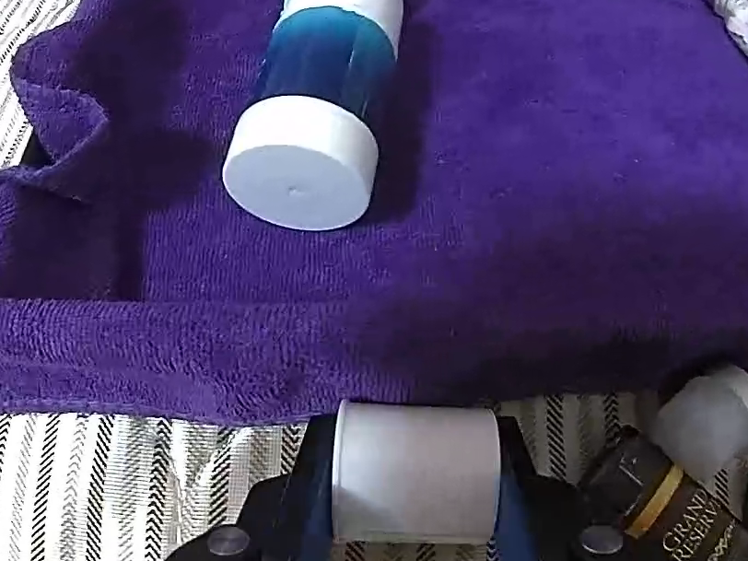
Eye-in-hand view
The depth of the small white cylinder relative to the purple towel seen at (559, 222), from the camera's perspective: closer.
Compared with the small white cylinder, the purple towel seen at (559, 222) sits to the right in the photo.
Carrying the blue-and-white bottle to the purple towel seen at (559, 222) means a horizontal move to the right in the frame.
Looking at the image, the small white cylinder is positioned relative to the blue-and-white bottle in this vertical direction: down.
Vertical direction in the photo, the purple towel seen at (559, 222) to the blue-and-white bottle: up.
